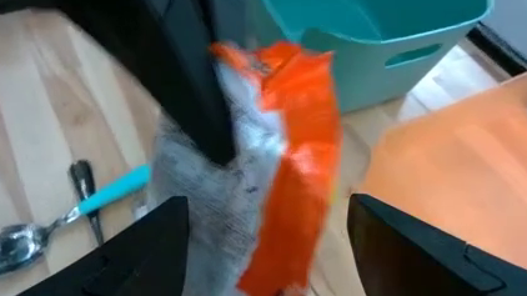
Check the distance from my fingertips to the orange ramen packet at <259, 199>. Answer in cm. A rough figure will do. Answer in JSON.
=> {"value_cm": 2}
